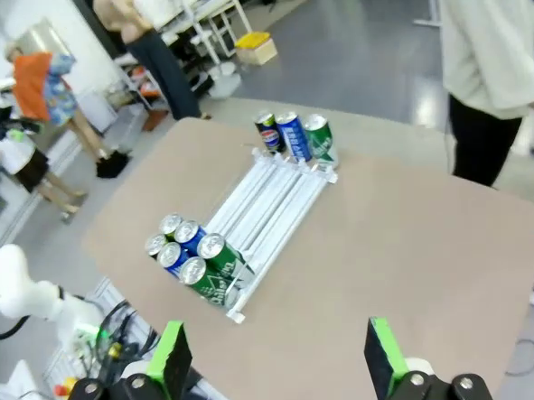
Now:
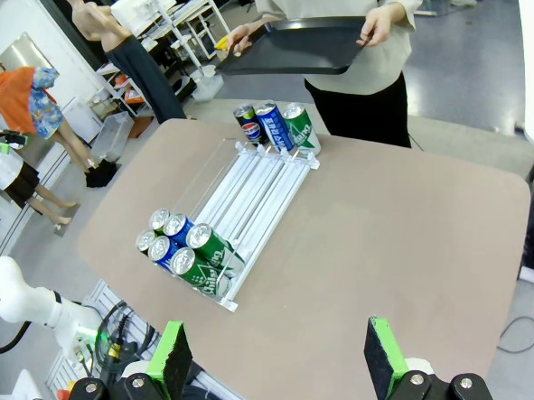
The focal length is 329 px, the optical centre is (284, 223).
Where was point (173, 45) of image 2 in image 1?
[193, 40]
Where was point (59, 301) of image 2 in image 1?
[62, 297]
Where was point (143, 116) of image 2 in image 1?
[158, 110]
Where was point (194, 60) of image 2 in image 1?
[213, 56]
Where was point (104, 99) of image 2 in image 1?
[120, 90]
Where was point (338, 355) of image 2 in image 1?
[344, 376]
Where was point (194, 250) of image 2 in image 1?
[206, 260]
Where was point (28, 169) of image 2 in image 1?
[39, 155]
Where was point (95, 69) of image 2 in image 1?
[113, 59]
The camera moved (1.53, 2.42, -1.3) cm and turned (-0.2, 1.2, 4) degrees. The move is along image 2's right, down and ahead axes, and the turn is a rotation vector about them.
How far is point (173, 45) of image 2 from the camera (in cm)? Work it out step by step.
Match in image 1: (193, 40)
Lens distortion: too large to triangulate
Depth ≈ 279.4 cm
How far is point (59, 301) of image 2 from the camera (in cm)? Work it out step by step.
Match in image 1: (62, 297)
Lens distortion: too large to triangulate
Depth ≈ 80.2 cm
